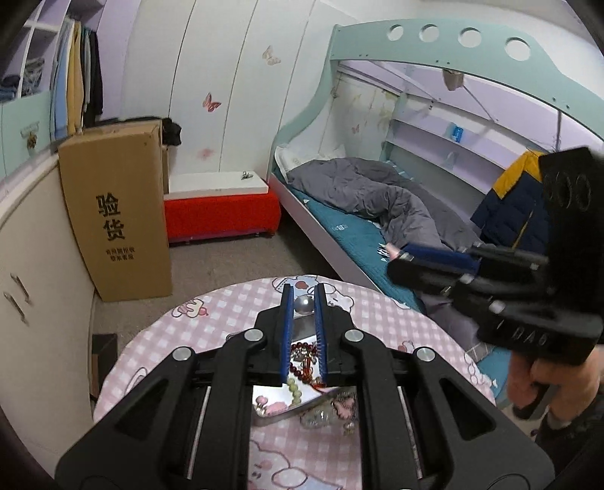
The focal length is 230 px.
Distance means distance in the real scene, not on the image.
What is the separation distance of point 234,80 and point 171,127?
0.533 m

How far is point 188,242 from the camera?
1416 mm

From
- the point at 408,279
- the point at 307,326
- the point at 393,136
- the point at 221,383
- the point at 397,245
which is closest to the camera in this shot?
the point at 221,383

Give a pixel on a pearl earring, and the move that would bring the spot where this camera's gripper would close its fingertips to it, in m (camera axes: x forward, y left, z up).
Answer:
(304, 304), offset (-0.006, 0.000, -0.005)

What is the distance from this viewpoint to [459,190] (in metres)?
1.516

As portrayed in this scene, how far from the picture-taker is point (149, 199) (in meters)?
0.773

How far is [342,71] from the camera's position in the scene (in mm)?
1464

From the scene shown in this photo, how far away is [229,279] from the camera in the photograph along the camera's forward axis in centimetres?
127.4

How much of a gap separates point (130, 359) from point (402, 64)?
251.0 centimetres

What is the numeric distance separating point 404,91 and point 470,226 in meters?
1.420

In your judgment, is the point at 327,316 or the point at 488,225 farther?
the point at 488,225

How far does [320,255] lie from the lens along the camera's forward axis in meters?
1.643

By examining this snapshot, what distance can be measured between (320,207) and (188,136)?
0.974m

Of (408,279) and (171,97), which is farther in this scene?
(171,97)

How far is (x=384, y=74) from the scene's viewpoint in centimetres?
158.8

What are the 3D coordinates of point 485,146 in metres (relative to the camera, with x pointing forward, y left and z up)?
(1.273, -1.364, 0.649)

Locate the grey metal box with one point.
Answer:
(287, 405)

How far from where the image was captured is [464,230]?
3.665 feet

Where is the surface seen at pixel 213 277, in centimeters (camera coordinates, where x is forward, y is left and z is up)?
(125.2, 52.0, -25.9)
